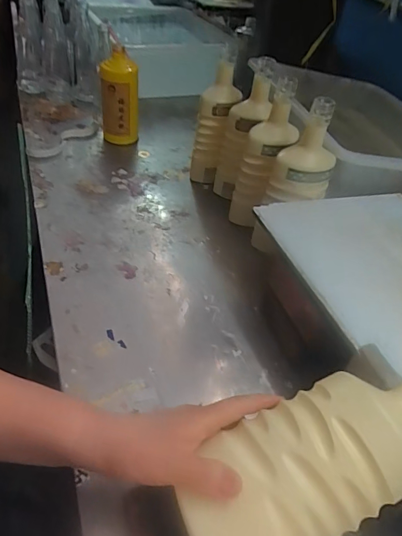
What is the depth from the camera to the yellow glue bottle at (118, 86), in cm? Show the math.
Edge pixels: (111, 27), (111, 143)
Real span parallel to the image plane ≈ 22.8 cm
Apparent span = 143 − 27 = 116 px
Focal length ≈ 400 px
Depth = focal length × real span / apparent span = 400 × 22.8 / 116 = 78.6 cm
